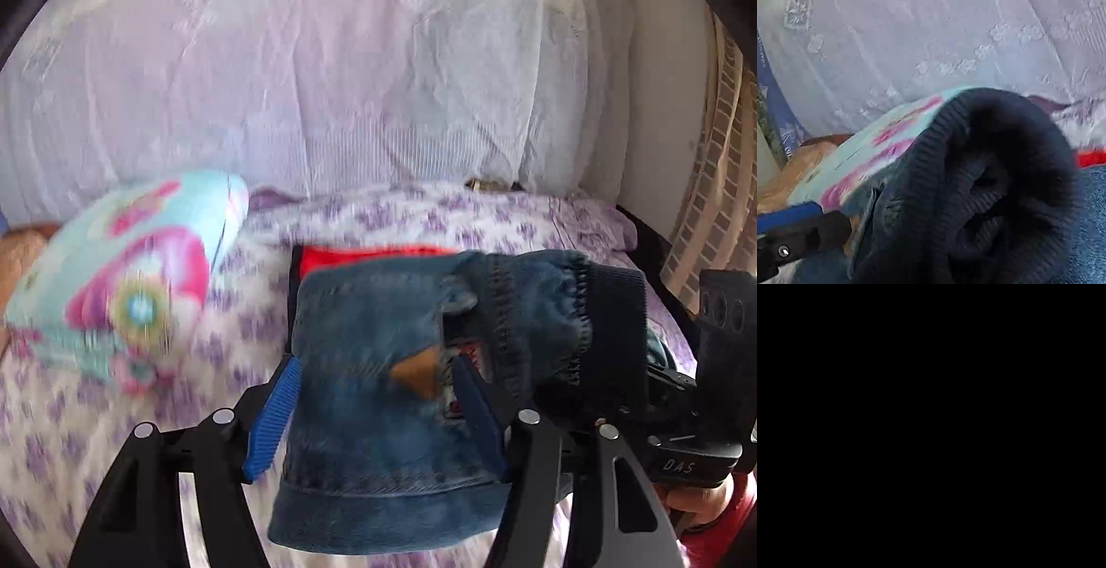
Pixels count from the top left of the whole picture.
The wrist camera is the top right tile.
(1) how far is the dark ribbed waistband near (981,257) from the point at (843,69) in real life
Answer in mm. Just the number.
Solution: 950
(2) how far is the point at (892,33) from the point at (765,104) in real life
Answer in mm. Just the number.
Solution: 1202
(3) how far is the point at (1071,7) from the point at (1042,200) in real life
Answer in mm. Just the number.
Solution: 529
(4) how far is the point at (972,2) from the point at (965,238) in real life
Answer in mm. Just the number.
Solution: 628
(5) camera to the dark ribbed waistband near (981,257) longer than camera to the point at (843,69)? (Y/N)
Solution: N
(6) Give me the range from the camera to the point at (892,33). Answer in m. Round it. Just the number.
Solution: 0.78
